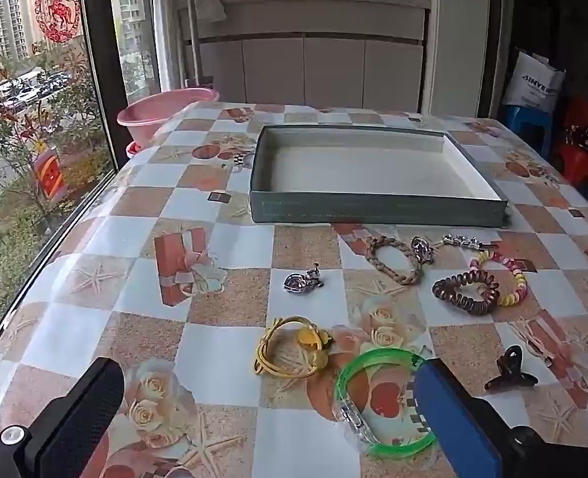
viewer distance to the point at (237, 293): 288mm
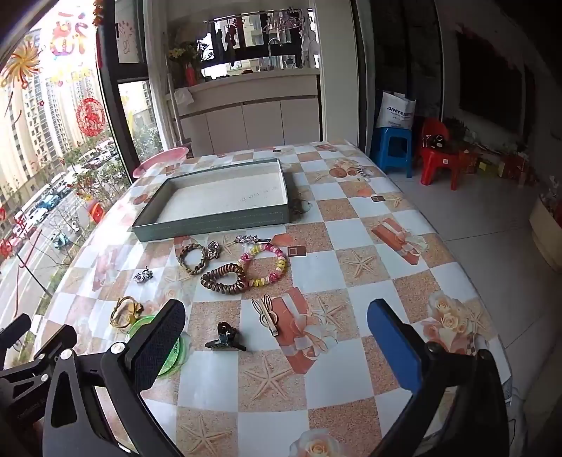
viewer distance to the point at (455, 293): 203mm
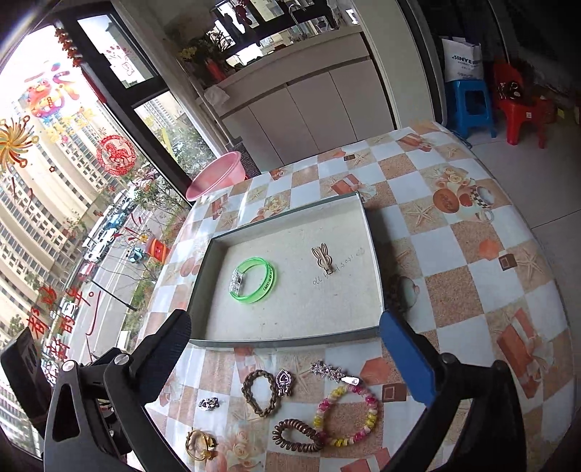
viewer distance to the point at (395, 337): 88mm
